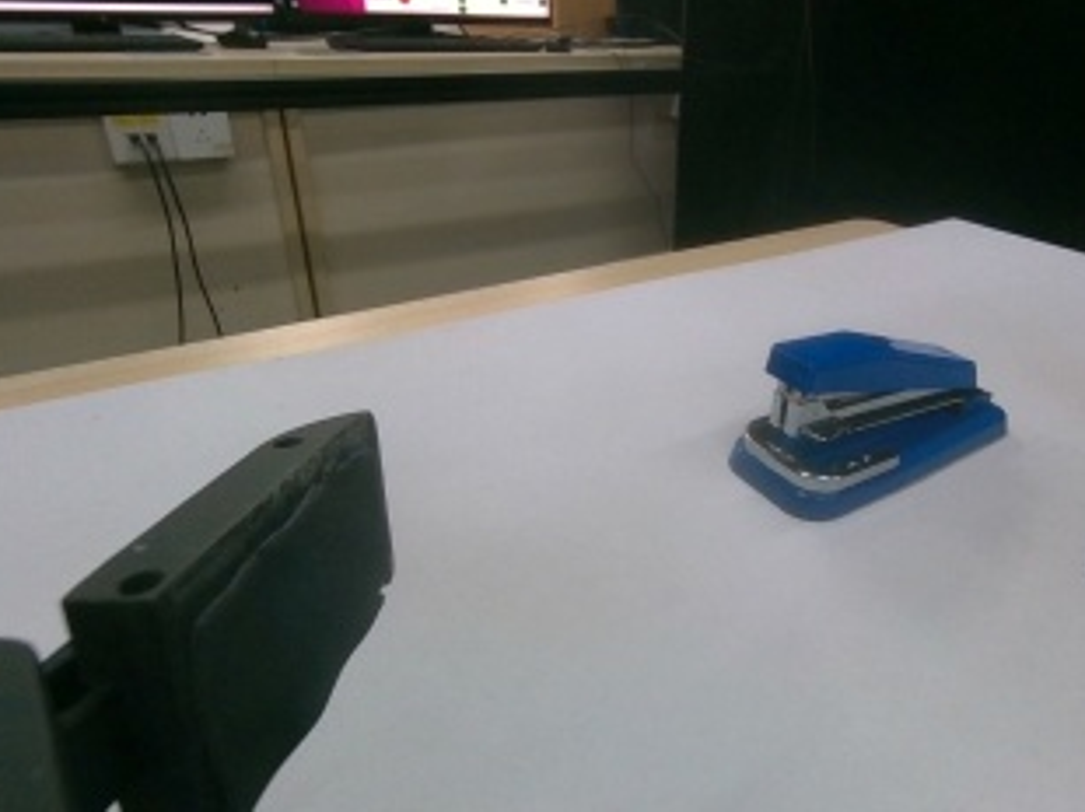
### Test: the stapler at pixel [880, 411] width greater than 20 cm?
No

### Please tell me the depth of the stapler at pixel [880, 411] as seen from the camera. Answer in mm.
Approximately 317 mm

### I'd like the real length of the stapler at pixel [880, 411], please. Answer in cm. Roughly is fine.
Approximately 11 cm

